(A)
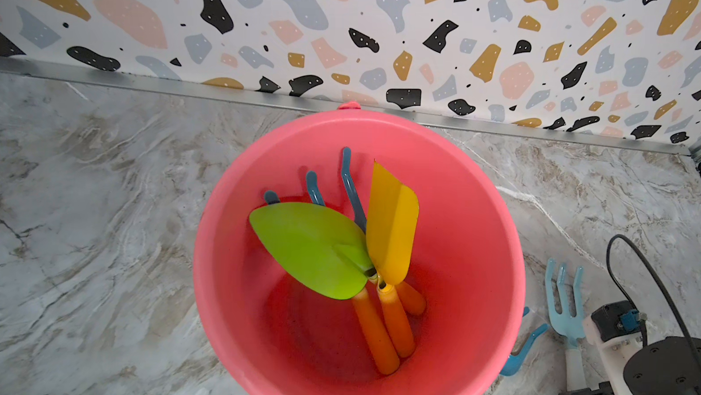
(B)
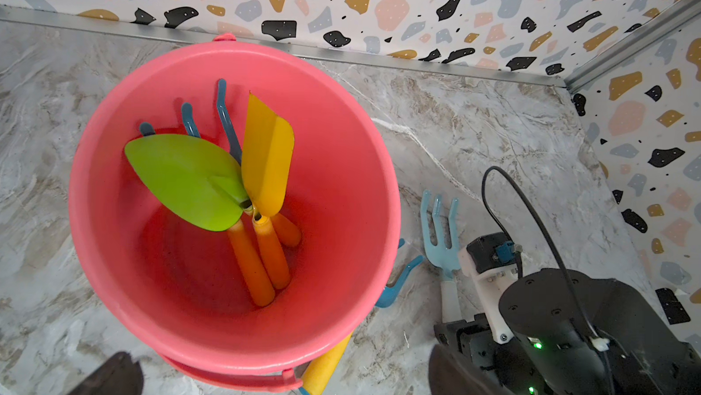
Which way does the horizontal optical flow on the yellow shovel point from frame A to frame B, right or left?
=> left
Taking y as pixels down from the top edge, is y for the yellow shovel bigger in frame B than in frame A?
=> no
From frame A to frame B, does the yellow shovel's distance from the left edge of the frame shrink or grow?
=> shrink
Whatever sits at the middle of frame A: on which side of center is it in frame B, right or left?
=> left
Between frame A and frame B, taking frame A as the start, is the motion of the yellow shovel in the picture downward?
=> no
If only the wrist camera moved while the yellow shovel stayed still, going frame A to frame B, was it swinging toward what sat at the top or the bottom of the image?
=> the bottom
